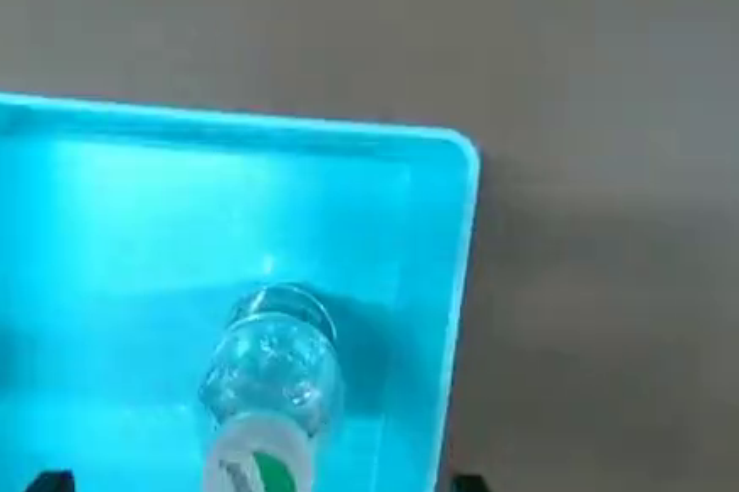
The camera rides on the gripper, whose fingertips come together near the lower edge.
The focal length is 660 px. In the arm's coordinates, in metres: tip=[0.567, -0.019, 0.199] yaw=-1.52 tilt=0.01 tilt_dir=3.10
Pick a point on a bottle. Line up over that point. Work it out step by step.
Bottle: at (273, 382)
Where the gripper would land: (272, 442)
Error right in the picture: about -0.003 m
Error up in the picture: about 0.001 m
Picture right, in the arm's axes = (cos(yaw), sin(yaw)) = (cos(-1.52), sin(-1.52)) = (0.051, -0.999)
Picture up, in the arm's axes = (-sin(yaw), cos(yaw)) = (0.999, 0.051)
Move = error right * picture right + error up * picture up = -0.003 * (0.051, -0.999) + 0.001 * (0.999, 0.051) = (0.001, 0.003) m
Target = tip + move = (0.567, -0.019) + (0.001, 0.003) = (0.568, -0.016) m
Length of the move = sqrt(0.001^2 + 0.003^2) = 0.003 m
Lined up to begin with (within 0.02 m)? 0.003 < 0.02, so yes
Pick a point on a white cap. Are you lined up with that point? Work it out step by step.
White cap: at (257, 467)
Where the gripper would land: (272, 442)
Error right in the picture: about -0.004 m
Error up in the picture: about -0.006 m
Picture right, in the arm's axes = (cos(yaw), sin(yaw)) = (cos(-1.52), sin(-1.52)) = (0.051, -0.999)
Picture up, in the arm's axes = (-sin(yaw), cos(yaw)) = (0.999, 0.051)
Move = error right * picture right + error up * picture up = -0.004 * (0.051, -0.999) + (-0.006) * (0.999, 0.051) = (-0.006, 0.004) m
Target = tip + move = (0.567, -0.019) + (-0.006, 0.004) = (0.561, -0.015) m
Length of the move = sqrt((-0.006)^2 + 0.004^2) = 0.007 m
Lined up (within 0.02 m)? 0.007 < 0.02, so yes
